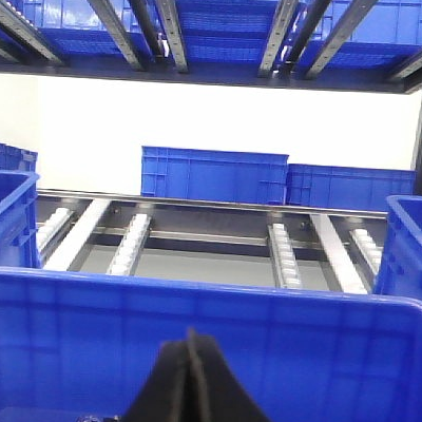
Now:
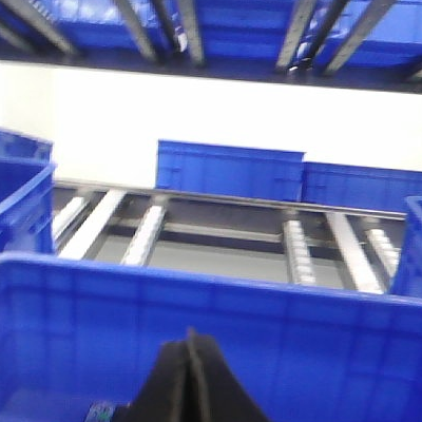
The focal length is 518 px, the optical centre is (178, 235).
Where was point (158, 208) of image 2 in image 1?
[144, 215]
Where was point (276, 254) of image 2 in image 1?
[262, 258]
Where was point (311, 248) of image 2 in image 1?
[296, 250]
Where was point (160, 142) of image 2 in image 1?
[145, 148]
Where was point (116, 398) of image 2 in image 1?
[102, 412]
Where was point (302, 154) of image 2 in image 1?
[286, 157]
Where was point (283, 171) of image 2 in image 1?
[267, 174]
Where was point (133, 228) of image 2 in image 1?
[119, 236]
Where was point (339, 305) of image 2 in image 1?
[321, 307]
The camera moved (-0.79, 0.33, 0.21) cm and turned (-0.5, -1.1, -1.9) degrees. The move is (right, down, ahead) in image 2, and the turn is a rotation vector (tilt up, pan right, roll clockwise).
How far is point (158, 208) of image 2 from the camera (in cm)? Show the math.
Match in image 1: (144, 215)
Lens distortion: small
With the camera's turn undone = (144, 215) rotated by (0.5, 1.1, 1.9) degrees = (155, 210)
Parallax in x = 155 - 158 = -3 px, too small to triangulate
Depth by eye ≈ 115.2 cm
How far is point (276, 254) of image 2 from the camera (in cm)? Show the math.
Match in image 1: (262, 258)
Lens distortion: small
With the camera's turn undone = (262, 258) rotated by (0.5, 1.1, 1.9) degrees = (271, 256)
Parallax in x = 271 - 276 = -5 px, too small to triangulate
Depth by eye ≈ 114.1 cm
